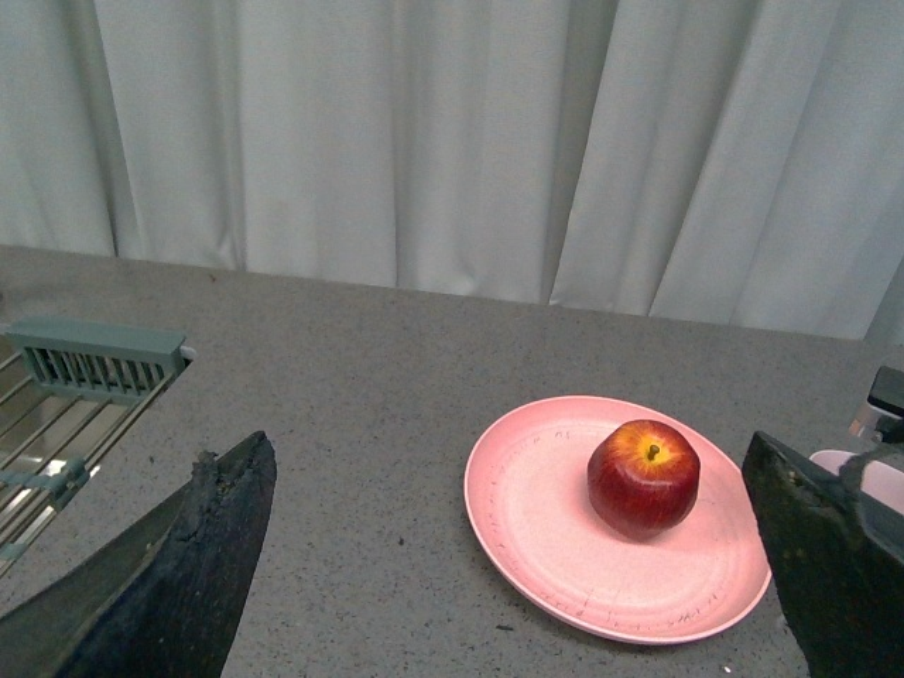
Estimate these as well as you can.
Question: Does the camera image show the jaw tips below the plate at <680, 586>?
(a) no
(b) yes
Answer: (a)

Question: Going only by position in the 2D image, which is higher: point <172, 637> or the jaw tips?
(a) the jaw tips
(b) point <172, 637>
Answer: (a)

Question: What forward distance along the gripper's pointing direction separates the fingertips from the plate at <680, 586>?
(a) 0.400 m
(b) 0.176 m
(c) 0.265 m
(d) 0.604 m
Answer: (b)

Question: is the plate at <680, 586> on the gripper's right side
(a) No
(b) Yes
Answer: (b)

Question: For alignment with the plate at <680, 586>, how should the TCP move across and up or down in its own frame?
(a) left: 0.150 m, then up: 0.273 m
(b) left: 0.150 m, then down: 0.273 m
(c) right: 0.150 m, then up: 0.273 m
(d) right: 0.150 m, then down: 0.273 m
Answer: (d)

